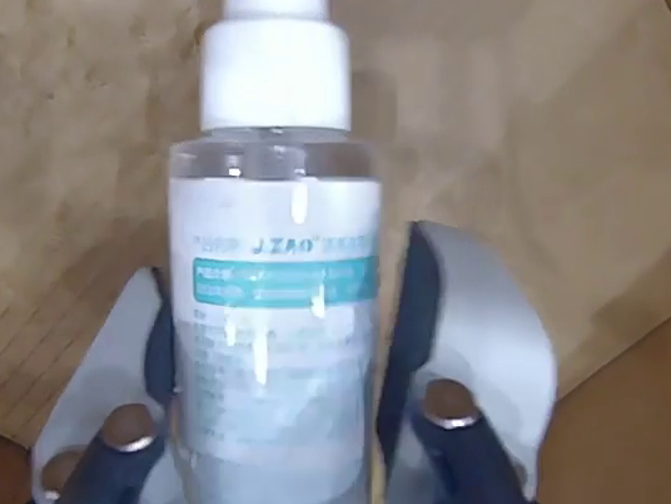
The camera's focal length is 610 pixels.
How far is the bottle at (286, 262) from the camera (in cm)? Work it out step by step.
Real size ≈ 3.6 cm
Endpoints: (170, 262), (377, 262)
Apparent size = 377 - 170 = 207 px
Distance from the camera = focal length × real size / apparent size = 610 × 3.6 / 207 = 10.6 cm
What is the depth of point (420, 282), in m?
0.11
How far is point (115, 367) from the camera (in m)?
0.10
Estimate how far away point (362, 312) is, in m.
0.11
